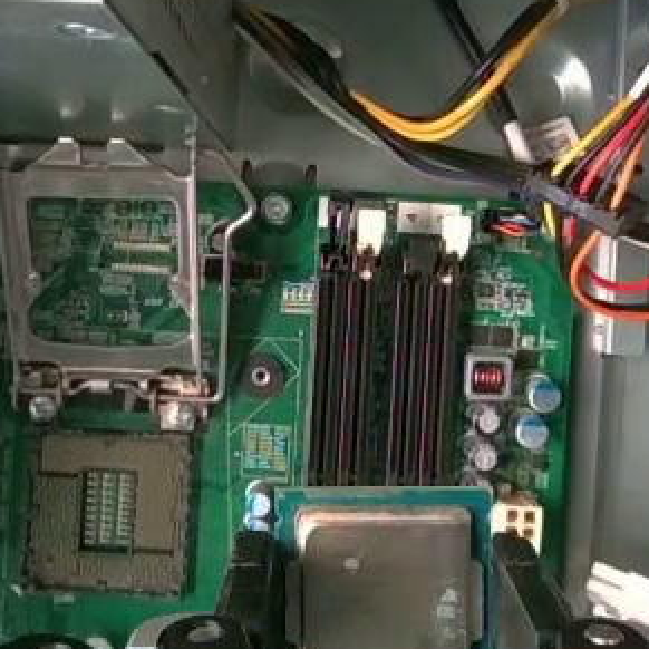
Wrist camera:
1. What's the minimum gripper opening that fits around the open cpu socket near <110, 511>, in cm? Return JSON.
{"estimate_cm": 4.1}
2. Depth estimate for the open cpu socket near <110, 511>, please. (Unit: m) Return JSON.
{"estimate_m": 0.226}
